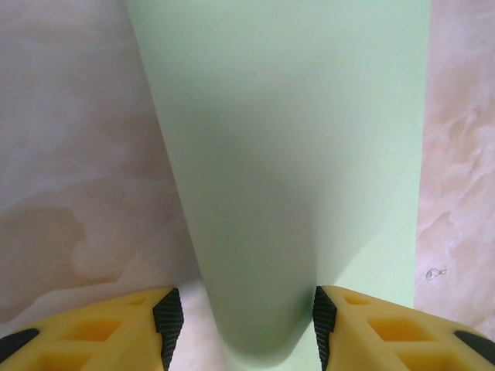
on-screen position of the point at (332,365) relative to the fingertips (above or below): Below
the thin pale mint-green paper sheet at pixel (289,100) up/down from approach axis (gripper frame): Up by 57 millimetres
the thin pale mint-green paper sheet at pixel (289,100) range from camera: 84 millimetres
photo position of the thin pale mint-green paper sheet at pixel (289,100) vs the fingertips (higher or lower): Higher
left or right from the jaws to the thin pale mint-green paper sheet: Right
